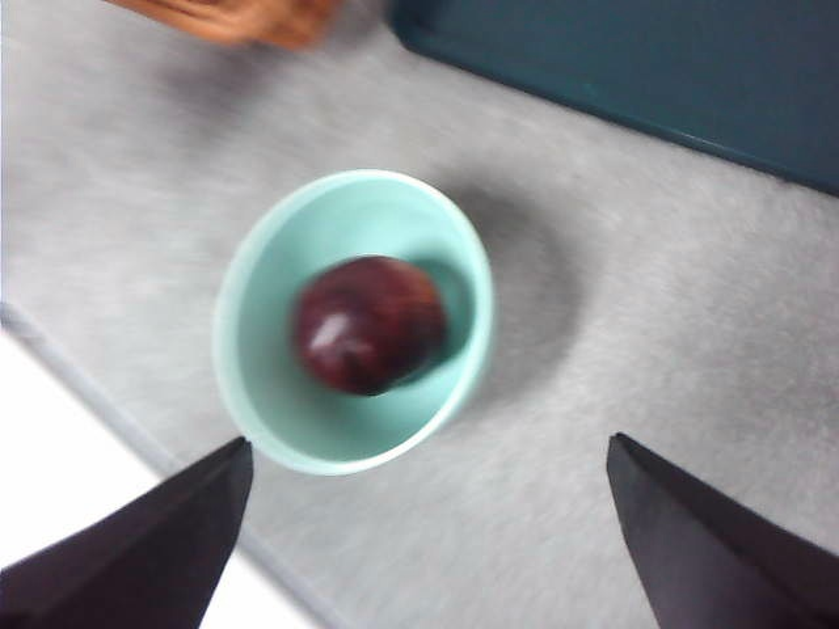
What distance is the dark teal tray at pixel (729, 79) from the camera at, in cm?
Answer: 24.3
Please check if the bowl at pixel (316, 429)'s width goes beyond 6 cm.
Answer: Yes.
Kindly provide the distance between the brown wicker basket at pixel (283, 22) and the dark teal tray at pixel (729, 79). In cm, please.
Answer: 21.6
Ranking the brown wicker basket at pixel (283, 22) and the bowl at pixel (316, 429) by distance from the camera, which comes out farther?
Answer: brown wicker basket
